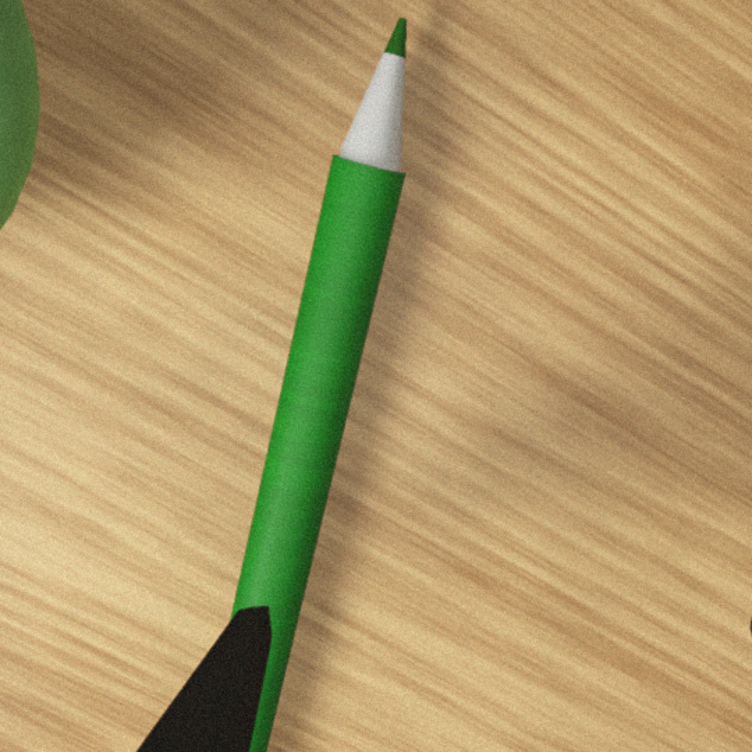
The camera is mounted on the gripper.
fingertips → the pen at (323, 366) = 0.047 m
lateral correction for the surface at (74, 4) = left
claw alignment to the surface at (243, 139) = 0.040 m left, then 0.063 m up
vertical fingertip jog to the surface at (74, 4) in wrist frame = 0.081 m up
the surface at (209, 73) distance (gripper tips) = 0.092 m
